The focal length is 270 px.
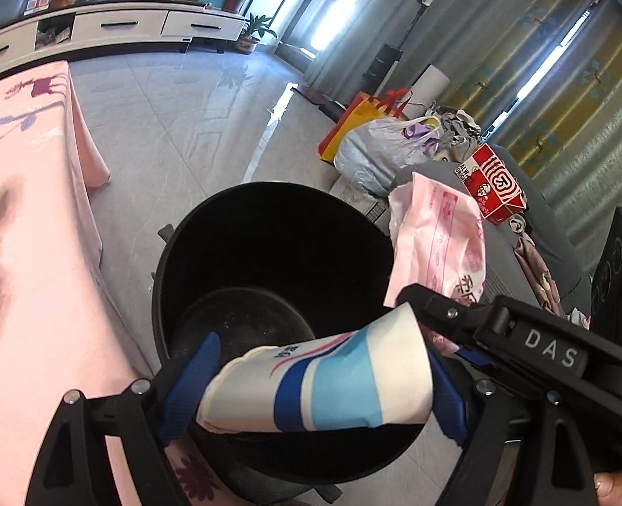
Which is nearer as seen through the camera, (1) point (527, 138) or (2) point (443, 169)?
(2) point (443, 169)

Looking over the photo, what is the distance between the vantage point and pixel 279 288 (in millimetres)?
291

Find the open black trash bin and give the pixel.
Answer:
(218, 250)

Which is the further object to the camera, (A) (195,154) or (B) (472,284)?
(A) (195,154)

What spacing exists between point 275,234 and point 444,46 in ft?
6.119

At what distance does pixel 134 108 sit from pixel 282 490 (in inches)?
48.75

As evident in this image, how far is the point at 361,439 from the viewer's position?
16.0 cm

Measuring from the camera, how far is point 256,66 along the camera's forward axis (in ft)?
5.459

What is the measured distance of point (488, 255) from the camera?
19.39 inches

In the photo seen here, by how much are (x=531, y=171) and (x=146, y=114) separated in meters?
1.977

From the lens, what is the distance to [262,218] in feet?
0.730

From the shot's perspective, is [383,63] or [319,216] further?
[383,63]

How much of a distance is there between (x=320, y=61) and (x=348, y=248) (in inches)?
82.91

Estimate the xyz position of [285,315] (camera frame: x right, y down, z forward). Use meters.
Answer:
(-0.028, 0.069, 0.289)

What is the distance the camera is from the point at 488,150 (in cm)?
57.6

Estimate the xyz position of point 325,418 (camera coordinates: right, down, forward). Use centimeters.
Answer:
(0.5, 5.8, 8.2)

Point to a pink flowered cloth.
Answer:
(29, 259)

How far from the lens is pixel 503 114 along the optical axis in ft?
3.826

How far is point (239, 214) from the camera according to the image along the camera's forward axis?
20.2 centimetres
